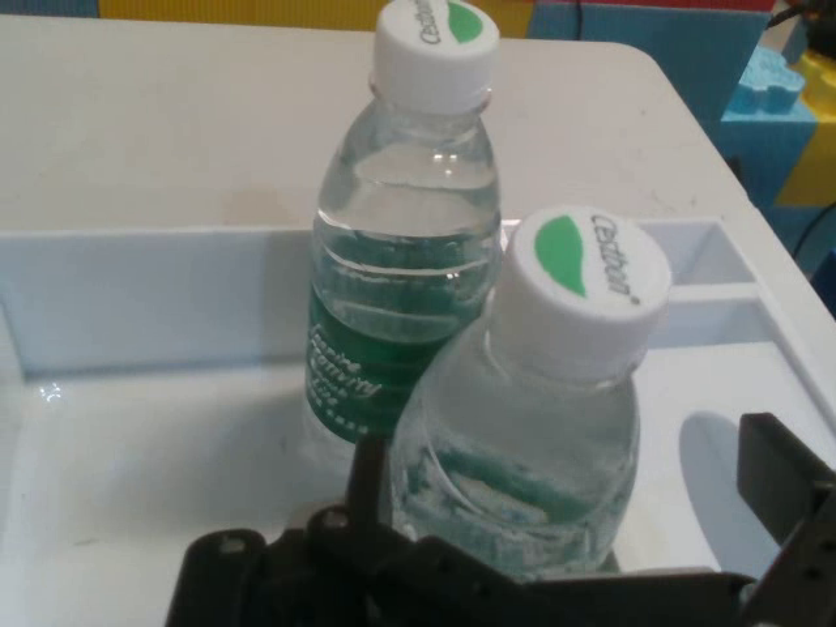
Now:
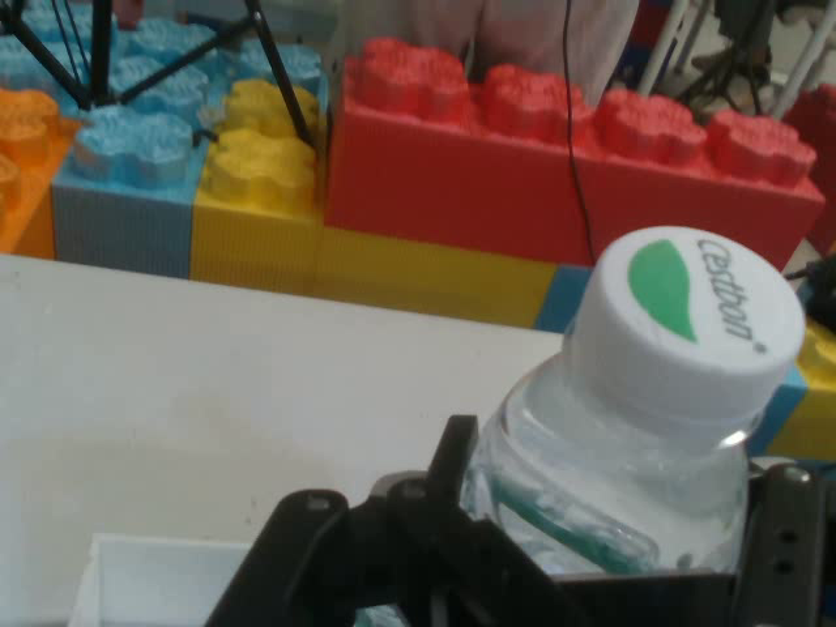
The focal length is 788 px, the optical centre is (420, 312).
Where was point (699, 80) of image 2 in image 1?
out of view
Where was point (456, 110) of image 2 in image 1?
out of view
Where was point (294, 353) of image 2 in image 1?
[232, 82]
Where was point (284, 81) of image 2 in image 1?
out of view
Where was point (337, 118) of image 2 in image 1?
out of view
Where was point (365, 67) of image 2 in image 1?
out of view
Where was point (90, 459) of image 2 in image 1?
out of view
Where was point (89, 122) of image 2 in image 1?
out of view
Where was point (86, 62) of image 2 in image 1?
out of view
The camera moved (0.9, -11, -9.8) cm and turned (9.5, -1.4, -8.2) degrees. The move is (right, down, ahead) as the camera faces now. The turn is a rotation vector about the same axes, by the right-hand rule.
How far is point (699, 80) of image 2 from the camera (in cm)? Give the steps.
Same point in image 1: out of view, so can't triangulate
Depth: about 243.6 cm
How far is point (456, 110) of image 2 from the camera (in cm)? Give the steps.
Same point in image 1: out of view, so can't triangulate
Depth: about 90.3 cm
